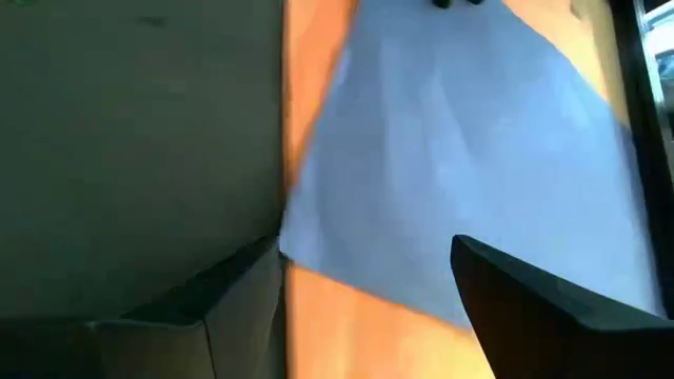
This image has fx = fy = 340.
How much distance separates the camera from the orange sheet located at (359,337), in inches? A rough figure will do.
Approximately 5 inches
